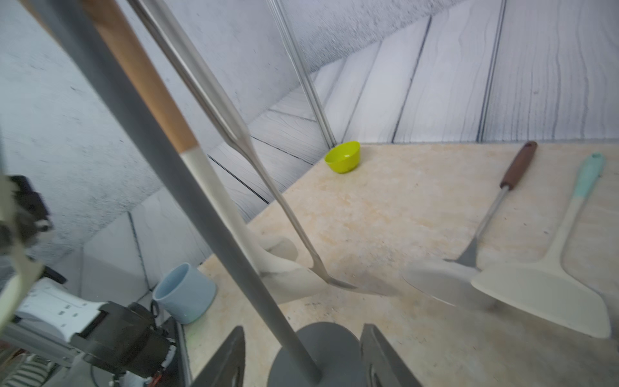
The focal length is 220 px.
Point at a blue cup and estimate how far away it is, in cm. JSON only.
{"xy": [183, 294], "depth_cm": 44.2}
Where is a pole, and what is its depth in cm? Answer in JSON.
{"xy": [200, 201], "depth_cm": 15.4}
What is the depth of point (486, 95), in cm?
43.8
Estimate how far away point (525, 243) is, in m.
0.28
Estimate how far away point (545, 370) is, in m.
0.20
